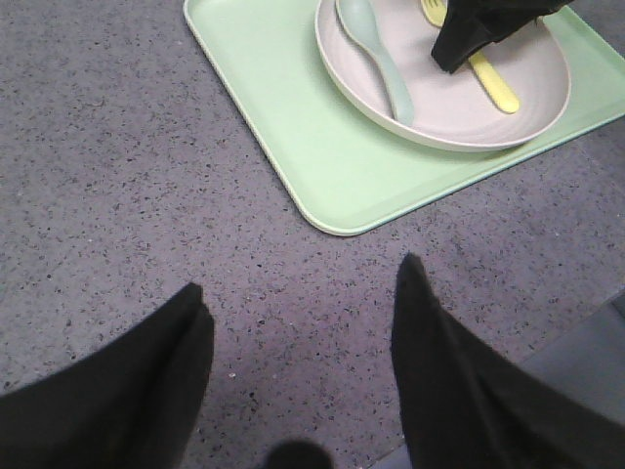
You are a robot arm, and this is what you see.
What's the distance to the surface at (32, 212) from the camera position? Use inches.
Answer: 12.0 inches.
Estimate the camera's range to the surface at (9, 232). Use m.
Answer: 0.297 meters.
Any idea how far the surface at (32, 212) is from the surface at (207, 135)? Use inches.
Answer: 5.0 inches.
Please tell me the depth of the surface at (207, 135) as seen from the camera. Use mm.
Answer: 359 millimeters.
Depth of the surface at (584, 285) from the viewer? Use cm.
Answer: 34.6 centimeters.
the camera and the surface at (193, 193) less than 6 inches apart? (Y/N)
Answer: N.
